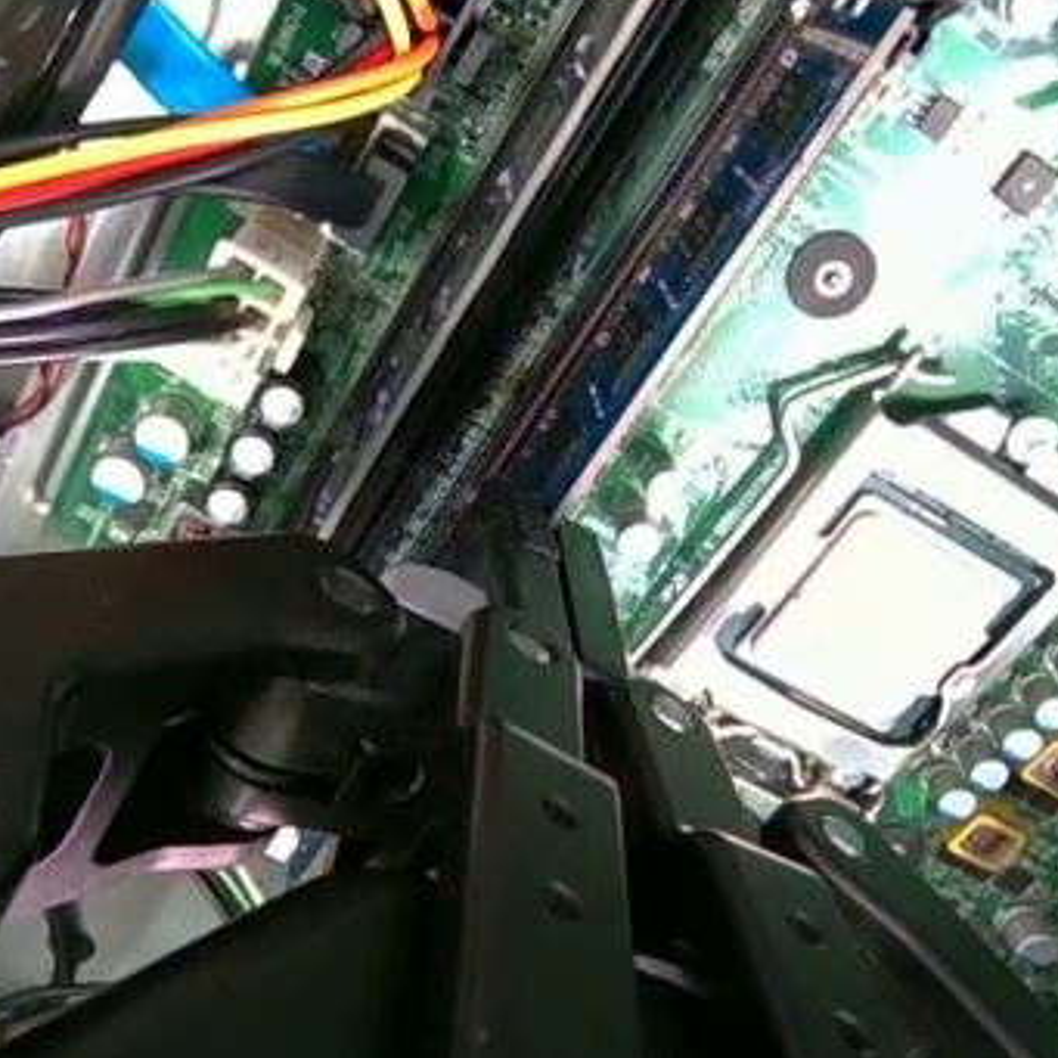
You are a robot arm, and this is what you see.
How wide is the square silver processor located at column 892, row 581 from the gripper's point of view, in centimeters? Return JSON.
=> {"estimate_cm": 5.5}
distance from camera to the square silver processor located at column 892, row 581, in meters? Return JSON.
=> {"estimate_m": 0.187}
